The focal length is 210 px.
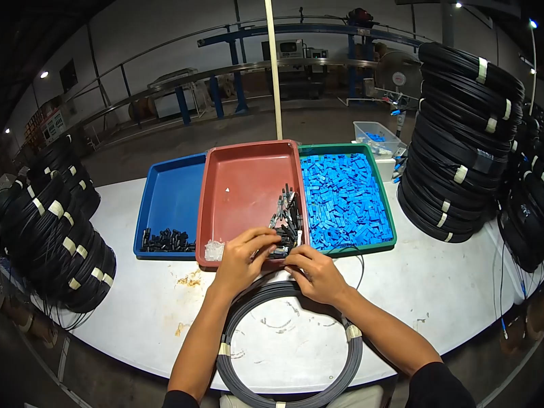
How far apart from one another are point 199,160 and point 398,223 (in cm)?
62.3

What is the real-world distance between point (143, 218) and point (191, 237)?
0.596 feet

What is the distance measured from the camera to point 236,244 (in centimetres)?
33.7

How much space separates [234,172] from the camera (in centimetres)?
61.5

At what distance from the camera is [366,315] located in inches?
11.36

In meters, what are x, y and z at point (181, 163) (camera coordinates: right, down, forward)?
(-0.288, -0.129, 0.619)

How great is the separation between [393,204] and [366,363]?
45.9 cm

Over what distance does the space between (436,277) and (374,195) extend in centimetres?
28.1

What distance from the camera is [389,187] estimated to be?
0.62m

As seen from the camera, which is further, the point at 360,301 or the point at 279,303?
the point at 279,303

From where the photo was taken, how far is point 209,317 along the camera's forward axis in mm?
294

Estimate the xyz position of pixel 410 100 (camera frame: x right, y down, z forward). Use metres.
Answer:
(0.533, -0.396, 0.602)

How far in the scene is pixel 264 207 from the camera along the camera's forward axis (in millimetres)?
547

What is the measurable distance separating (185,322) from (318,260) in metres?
0.31

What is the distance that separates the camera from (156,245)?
523 mm

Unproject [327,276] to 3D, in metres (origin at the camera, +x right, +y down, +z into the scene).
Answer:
(0.092, 0.120, 0.322)

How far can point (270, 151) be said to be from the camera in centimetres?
70.5

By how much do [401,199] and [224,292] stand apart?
1.823ft

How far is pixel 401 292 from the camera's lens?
1.213 feet
